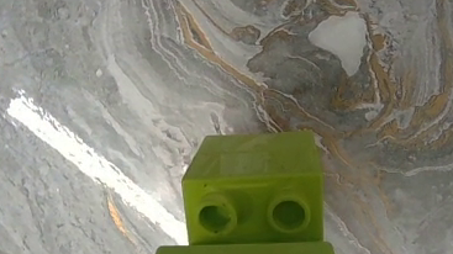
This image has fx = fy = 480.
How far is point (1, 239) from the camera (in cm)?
20.6
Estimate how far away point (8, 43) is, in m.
0.18
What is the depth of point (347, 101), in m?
0.18
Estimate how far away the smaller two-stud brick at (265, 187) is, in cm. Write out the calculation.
Actual size ≈ 2.9 cm
Opposite edges: (183, 190), (322, 185)
Size in pixels = sqrt((322 - 183)^2 + (190 - 185)^2) = 139 px
Depth = focal length * actual size / size in pixels = 480 * 2.9 / 139 = 10.0 cm
